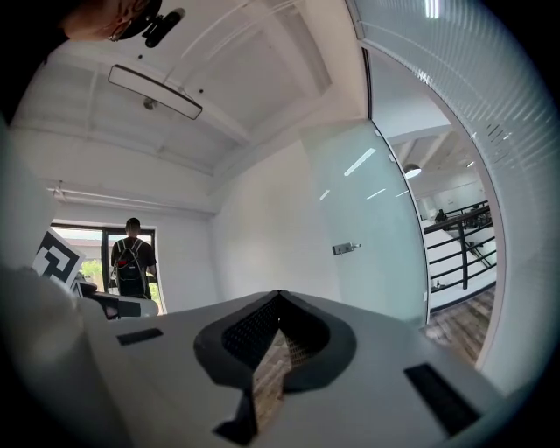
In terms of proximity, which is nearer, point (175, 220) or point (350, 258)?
point (350, 258)

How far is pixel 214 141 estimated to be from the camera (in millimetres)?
2231

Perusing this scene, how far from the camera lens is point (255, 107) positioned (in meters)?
1.851

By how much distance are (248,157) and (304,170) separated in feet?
4.013

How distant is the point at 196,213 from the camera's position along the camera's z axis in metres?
2.306

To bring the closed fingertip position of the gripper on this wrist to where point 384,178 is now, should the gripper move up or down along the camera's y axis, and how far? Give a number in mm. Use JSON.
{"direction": "up", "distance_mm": 502}

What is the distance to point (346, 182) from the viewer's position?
1.136 m

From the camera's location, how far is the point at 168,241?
1.903 meters

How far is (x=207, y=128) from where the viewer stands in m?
1.908

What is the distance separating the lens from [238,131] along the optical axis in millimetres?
2057

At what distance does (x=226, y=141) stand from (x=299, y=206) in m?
2.114

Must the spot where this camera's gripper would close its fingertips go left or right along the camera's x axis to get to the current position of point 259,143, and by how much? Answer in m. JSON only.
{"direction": "left", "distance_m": 0.355}

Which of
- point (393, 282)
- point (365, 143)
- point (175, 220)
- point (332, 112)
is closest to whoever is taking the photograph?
point (393, 282)

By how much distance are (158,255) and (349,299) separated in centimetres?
269.8

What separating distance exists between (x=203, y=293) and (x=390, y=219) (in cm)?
301.3

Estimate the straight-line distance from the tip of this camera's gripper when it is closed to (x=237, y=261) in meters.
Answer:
2.155

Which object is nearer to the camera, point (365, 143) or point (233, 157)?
point (365, 143)

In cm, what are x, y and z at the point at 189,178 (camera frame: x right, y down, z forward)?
(-188.5, -97.2, 237.8)

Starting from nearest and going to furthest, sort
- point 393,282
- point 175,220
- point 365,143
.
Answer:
1. point 393,282
2. point 365,143
3. point 175,220

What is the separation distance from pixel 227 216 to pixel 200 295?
157.4 cm

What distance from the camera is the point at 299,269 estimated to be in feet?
5.012

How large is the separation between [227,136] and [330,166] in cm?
218.2

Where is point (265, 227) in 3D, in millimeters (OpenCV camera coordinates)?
(-193, 50, 1827)

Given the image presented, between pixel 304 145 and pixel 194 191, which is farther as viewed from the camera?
pixel 194 191

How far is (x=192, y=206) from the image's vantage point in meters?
2.094

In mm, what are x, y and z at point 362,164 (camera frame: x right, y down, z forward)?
(825, -590, 1119)

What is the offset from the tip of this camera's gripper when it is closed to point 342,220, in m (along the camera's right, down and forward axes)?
(0.561, -0.091, 0.987)
